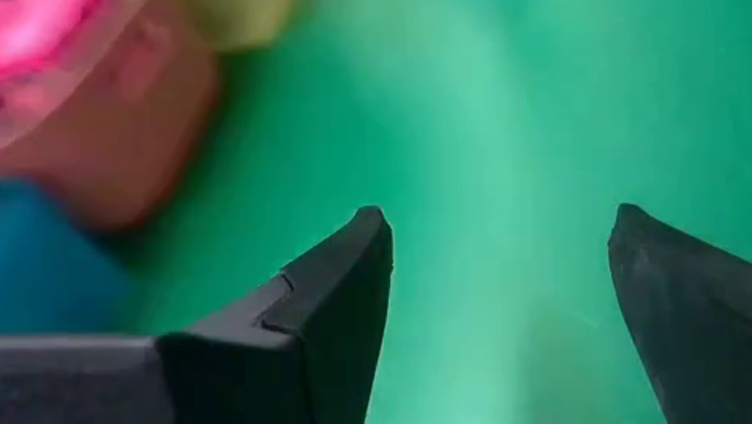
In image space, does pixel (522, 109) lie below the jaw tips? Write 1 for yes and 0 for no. 0
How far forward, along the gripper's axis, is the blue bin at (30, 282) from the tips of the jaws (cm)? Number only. 5.9
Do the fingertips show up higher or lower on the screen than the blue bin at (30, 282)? higher
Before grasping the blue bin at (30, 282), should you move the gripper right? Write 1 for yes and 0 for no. 0
